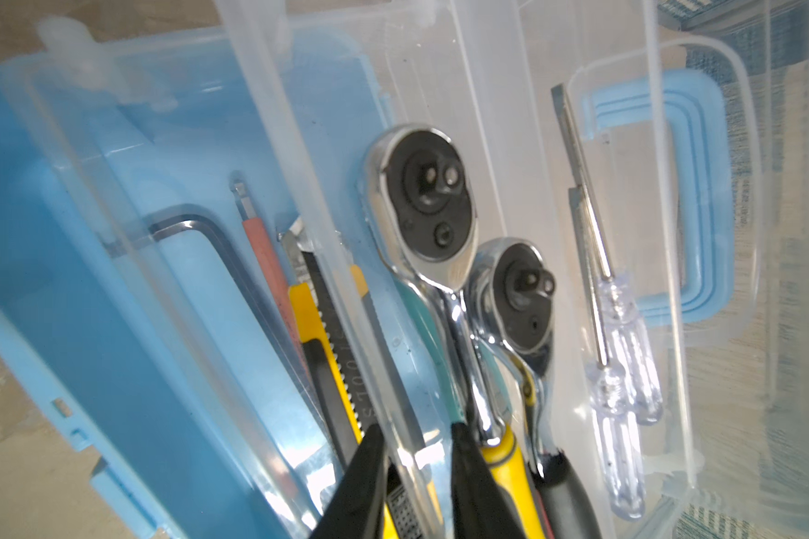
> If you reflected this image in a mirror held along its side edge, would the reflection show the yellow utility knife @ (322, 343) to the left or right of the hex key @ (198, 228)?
left
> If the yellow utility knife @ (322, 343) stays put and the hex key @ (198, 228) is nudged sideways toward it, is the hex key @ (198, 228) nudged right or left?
right
